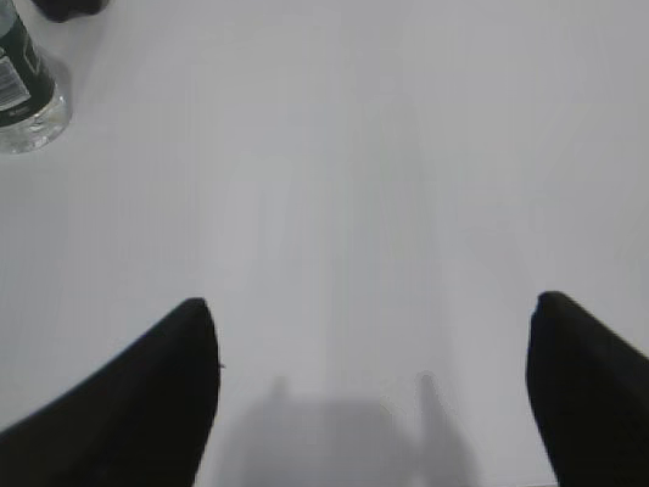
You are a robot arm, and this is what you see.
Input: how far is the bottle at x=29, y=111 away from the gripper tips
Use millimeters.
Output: 313
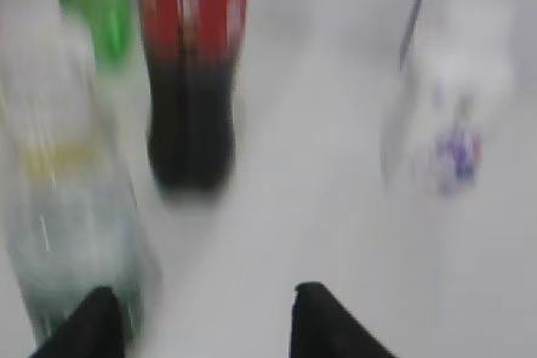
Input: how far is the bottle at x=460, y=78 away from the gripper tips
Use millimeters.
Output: 288
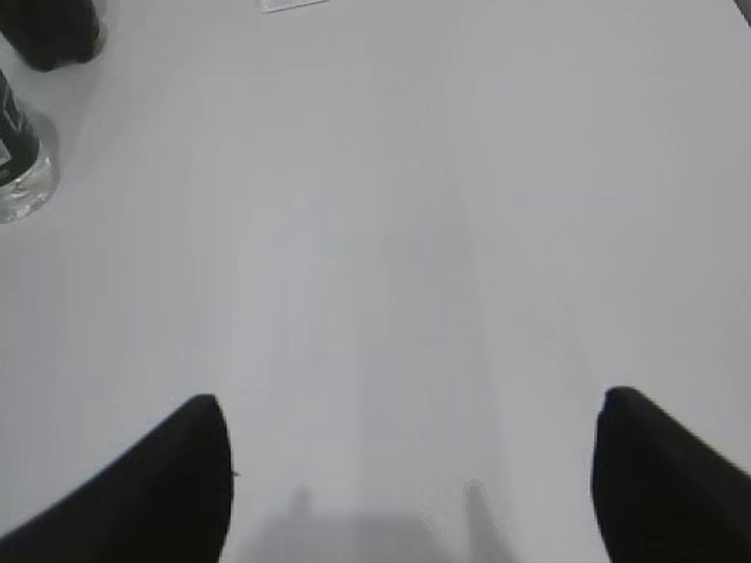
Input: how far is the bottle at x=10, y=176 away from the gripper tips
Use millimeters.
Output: 314
